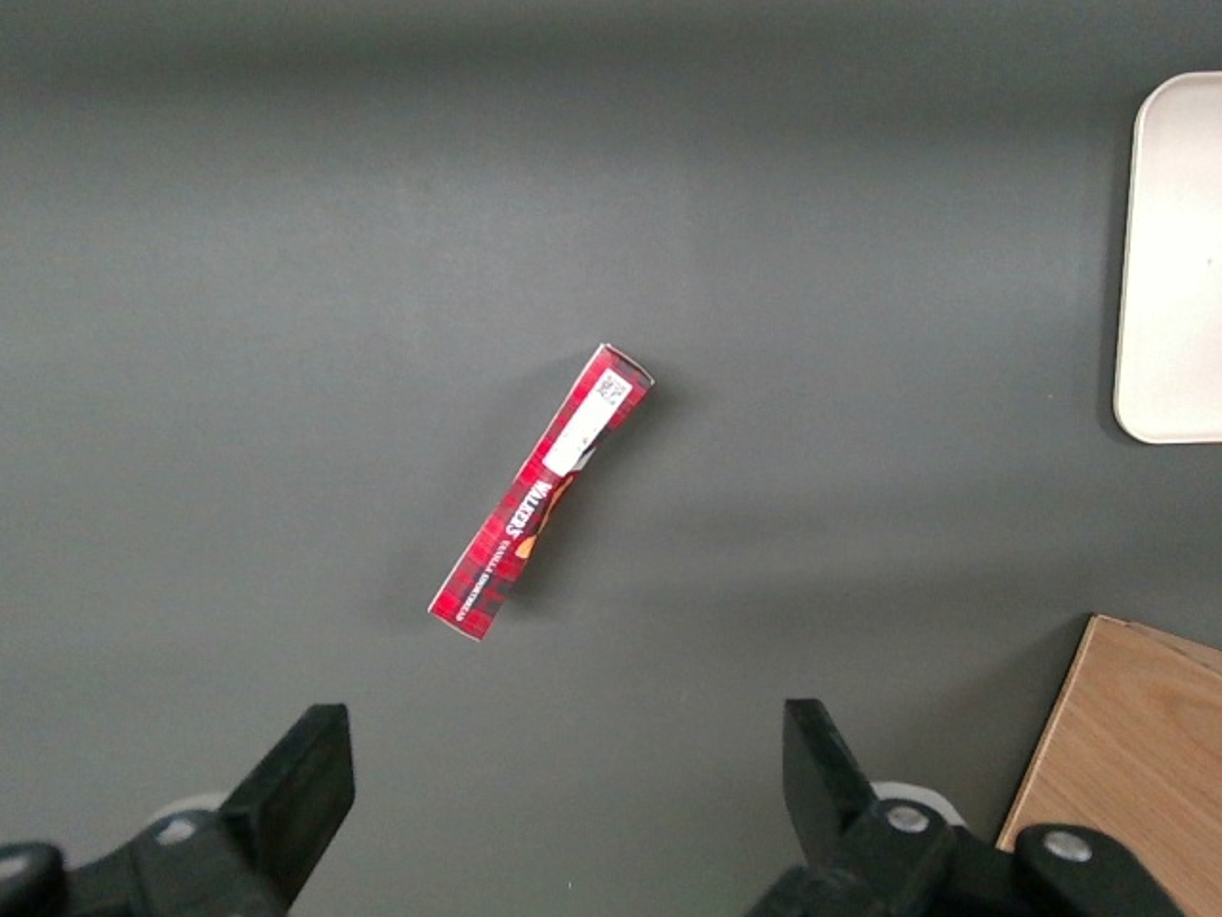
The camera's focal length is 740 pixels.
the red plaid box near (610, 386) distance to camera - 46.8cm
